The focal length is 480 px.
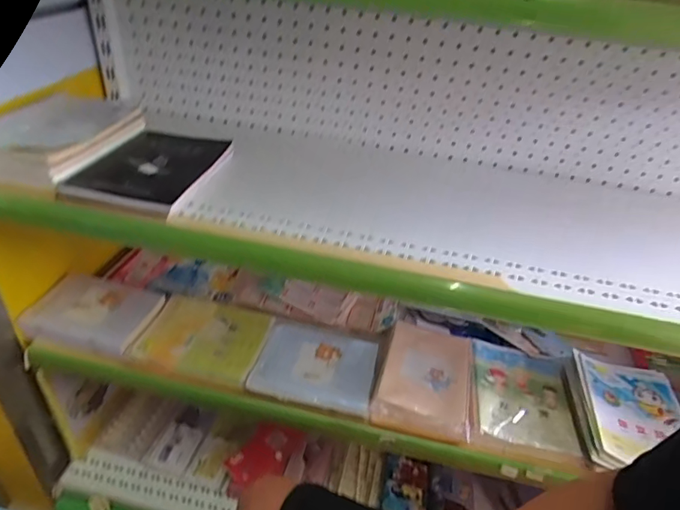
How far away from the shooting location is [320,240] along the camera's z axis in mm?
547

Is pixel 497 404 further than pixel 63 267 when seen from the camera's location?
No

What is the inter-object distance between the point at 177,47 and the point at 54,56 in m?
0.211

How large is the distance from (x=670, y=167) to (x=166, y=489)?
39.53 inches

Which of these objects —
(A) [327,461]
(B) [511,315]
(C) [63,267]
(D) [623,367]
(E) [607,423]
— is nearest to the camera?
(B) [511,315]

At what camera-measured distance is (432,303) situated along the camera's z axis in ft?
1.664

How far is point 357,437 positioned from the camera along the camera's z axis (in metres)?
0.676

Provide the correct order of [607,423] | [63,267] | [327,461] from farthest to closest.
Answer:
[327,461] > [63,267] > [607,423]

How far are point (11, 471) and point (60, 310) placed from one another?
1.386ft

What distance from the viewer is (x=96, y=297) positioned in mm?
772

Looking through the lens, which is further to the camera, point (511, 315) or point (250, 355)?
point (250, 355)

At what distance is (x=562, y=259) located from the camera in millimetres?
818

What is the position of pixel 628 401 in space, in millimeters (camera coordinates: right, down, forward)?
(427, 217, 703)

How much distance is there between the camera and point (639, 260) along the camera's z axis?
2.607 ft

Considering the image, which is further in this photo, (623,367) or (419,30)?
(623,367)

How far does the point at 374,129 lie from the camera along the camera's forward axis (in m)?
0.783

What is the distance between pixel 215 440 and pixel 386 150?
25.60 inches

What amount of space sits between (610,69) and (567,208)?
0.728ft

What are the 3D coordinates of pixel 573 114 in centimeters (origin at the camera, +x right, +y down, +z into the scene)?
(33.9, -20.5, 68.7)

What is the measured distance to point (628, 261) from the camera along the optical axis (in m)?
0.801

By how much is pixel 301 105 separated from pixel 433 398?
0.506 m

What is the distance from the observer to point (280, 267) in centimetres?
52.6

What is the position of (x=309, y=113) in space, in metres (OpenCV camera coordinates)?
(-0.051, -0.237, 0.793)
